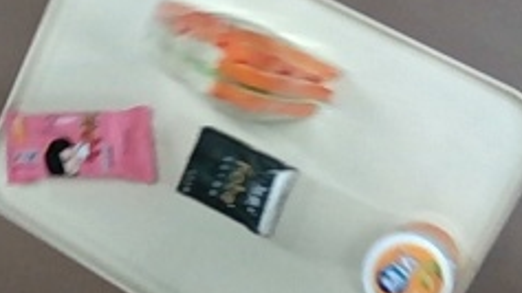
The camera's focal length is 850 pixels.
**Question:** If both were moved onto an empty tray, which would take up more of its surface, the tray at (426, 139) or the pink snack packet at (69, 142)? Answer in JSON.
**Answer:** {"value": "the tray"}

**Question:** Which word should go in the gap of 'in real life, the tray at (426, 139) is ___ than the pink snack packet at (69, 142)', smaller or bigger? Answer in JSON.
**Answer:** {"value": "bigger"}

